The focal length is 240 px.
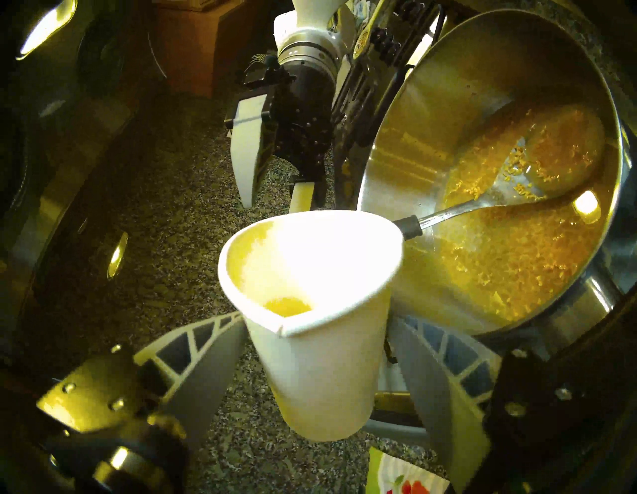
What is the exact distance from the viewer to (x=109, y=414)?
0.044m

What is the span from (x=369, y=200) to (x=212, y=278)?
379mm

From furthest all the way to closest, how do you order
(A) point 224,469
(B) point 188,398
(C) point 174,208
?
1. (C) point 174,208
2. (A) point 224,469
3. (B) point 188,398

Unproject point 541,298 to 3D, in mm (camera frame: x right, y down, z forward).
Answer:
(149, 33, 138)

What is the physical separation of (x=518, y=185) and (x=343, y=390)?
7.39 inches

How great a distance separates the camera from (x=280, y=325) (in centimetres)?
7.0

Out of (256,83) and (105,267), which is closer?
(256,83)

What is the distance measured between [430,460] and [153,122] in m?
0.960

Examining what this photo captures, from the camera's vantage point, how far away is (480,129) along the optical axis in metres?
0.199

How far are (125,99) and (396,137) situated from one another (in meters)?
0.751

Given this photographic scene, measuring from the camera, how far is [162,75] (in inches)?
26.99

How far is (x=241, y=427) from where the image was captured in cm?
37.0

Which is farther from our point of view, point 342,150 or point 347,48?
point 342,150

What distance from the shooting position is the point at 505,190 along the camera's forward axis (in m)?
0.168

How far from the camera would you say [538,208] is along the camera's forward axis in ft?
0.488

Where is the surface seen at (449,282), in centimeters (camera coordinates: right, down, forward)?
(11.7, 3.0, 20.7)

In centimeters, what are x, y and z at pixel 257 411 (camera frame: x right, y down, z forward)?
(-10.5, 28.5, 39.1)

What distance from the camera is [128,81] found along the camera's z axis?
0.536 m

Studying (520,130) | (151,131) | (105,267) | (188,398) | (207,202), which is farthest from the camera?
(151,131)

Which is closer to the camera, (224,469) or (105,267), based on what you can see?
(224,469)

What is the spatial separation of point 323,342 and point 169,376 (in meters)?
0.048

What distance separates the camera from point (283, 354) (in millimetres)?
82

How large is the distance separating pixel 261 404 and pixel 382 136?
17.71 inches
